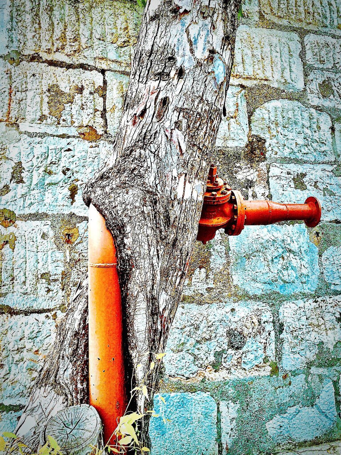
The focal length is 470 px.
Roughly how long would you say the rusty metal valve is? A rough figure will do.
It's 0.4 m long.

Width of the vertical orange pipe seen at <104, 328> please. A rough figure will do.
I'd put it at 0.1 m.

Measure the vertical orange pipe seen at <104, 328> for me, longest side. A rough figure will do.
0.8 m.

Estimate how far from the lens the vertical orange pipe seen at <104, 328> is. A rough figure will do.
About 1.5 m from the camera.

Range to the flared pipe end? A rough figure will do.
It's roughly 1.9 m from the lens.

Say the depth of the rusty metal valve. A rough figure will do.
1.8 m or so.

